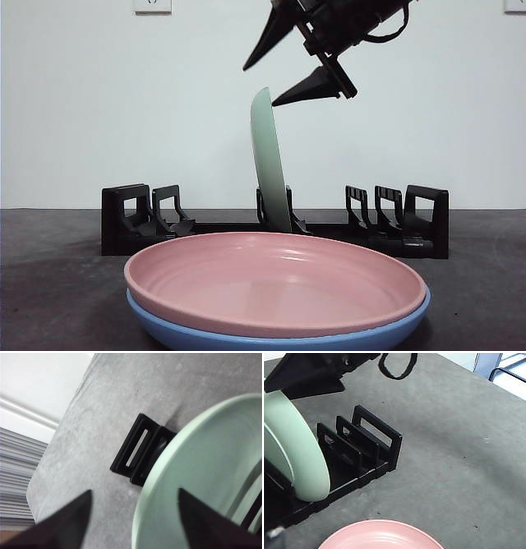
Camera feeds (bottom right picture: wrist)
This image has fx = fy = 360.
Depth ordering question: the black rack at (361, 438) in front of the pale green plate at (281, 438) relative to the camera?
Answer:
no
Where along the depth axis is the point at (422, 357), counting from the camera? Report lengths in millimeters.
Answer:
1125 mm
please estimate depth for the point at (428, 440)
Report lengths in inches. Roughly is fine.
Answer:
31 in
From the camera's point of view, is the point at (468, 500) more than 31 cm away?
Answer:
yes
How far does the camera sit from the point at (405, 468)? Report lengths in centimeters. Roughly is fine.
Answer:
70 cm
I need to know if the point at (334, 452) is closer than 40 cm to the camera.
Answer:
no
